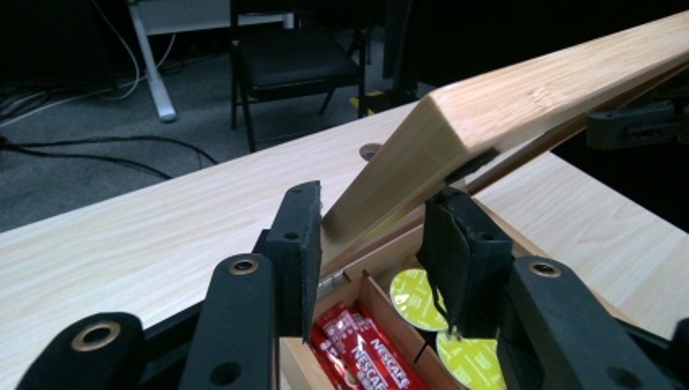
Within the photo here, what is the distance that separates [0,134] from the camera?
1.37 meters

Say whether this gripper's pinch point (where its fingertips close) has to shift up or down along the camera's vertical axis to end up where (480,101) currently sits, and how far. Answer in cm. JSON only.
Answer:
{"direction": "up", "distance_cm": 2.4}

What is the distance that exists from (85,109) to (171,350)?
1.98 m

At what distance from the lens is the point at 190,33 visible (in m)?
2.04

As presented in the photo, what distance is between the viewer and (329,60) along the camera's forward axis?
3.959 ft

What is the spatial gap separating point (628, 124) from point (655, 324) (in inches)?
10.54

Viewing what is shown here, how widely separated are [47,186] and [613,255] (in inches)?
63.73

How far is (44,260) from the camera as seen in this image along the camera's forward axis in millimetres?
342

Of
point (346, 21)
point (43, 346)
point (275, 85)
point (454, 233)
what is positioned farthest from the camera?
point (346, 21)

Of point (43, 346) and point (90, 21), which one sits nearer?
point (43, 346)

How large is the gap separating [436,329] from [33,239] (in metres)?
0.40

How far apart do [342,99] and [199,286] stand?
164.4 cm

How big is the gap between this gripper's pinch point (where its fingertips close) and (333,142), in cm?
42.2

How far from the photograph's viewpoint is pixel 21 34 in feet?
4.40

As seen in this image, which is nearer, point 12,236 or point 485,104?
point 485,104

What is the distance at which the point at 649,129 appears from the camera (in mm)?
200

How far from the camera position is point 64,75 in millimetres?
1483

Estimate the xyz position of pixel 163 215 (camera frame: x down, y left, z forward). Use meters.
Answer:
(0.023, 0.204, 0.396)

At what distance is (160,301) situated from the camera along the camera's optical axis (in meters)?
0.32

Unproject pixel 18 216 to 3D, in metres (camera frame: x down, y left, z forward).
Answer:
(0.072, 1.069, 1.148)

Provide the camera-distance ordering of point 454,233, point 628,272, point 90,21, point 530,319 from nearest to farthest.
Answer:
point 530,319
point 454,233
point 628,272
point 90,21

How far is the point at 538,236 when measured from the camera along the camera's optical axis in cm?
42.3

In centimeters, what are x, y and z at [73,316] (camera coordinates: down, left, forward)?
(10.6, 23.7, 30.6)

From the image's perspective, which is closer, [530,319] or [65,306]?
[530,319]

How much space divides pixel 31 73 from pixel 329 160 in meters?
1.69

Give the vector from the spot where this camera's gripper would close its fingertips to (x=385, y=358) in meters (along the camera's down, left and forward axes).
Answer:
(0.110, -0.020, 0.140)

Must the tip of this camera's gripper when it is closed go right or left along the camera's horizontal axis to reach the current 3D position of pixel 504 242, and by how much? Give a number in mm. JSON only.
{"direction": "right", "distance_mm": 23}
